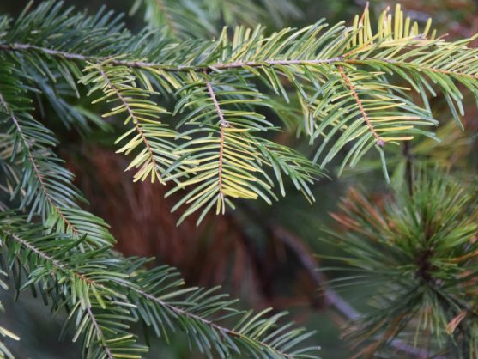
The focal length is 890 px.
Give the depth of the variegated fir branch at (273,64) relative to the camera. approx. 427 mm
